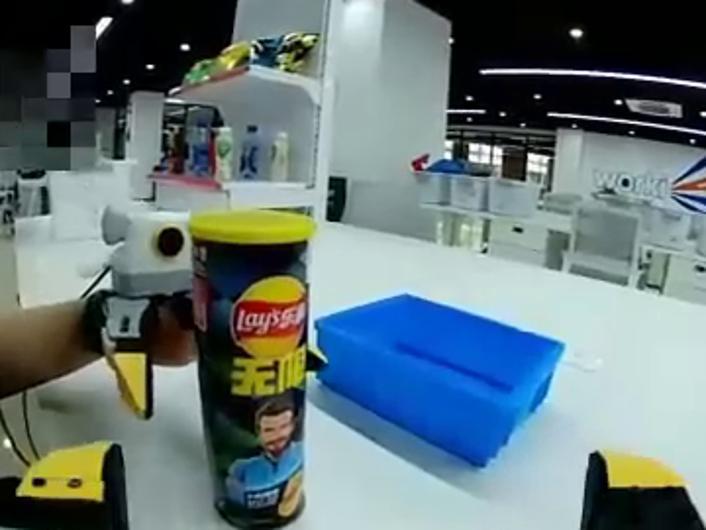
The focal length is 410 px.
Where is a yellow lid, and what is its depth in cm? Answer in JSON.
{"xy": [253, 228], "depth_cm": 18.7}
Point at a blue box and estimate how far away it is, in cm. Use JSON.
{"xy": [379, 350], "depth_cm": 37.5}
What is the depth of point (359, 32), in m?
2.962
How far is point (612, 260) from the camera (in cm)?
206.5
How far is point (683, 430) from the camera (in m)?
0.324
